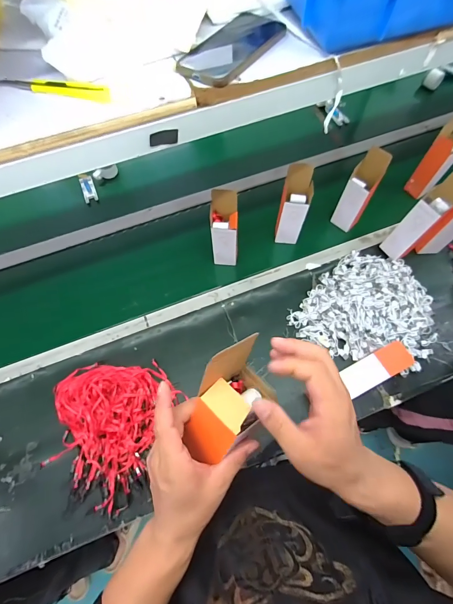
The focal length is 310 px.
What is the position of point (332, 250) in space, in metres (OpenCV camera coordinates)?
(0.320, -0.155, 0.935)

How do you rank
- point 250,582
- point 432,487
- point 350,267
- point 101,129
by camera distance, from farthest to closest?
point 350,267 → point 101,129 → point 432,487 → point 250,582

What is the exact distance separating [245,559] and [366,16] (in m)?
0.612

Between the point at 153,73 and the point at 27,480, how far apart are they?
0.854 meters

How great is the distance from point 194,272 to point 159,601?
780 millimetres

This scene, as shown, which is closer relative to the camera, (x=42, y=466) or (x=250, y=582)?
(x=250, y=582)

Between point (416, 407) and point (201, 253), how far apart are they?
2.410 feet

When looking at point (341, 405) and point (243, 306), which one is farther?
point (243, 306)

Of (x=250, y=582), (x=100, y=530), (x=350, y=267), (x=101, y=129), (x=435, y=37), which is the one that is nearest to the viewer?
(x=250, y=582)

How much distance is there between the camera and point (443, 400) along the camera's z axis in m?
0.754

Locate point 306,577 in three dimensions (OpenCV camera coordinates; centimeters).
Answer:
(7.1, 24.2, 27.2)

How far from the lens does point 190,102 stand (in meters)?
0.386

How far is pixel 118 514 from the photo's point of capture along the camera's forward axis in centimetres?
66.1

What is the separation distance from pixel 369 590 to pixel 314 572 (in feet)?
0.147

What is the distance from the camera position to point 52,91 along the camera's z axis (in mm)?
382

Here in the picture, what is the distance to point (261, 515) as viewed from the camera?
0.357 m

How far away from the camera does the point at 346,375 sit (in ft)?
2.554

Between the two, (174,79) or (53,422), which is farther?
(53,422)

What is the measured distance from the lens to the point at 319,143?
118.8 cm

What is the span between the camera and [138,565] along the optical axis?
32.1cm

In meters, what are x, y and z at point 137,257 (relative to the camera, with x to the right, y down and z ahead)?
(-0.292, -0.144, 1.011)

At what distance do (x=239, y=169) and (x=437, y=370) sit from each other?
0.960 m

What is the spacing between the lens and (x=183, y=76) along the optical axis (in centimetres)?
39.7
